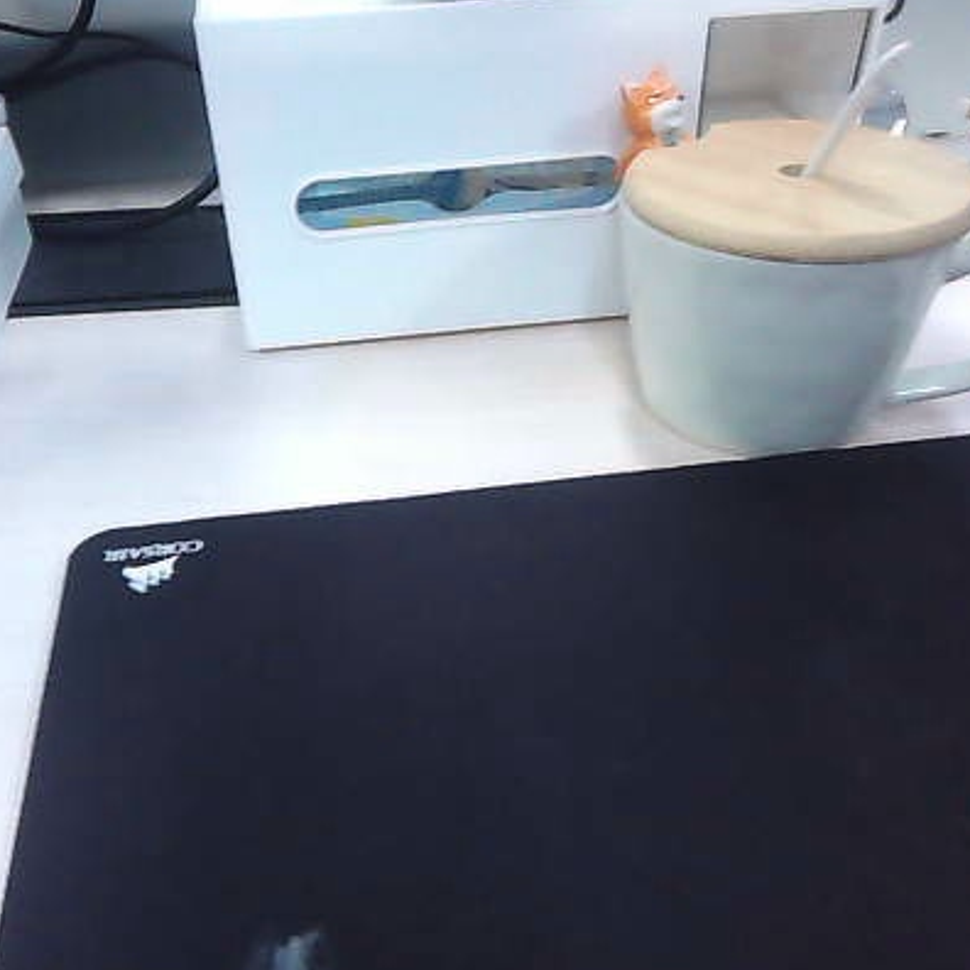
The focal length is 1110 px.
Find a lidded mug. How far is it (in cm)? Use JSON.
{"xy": [797, 287], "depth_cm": 30.9}
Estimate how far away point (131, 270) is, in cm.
49.6
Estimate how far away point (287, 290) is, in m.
0.41
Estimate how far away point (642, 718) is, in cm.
26.9
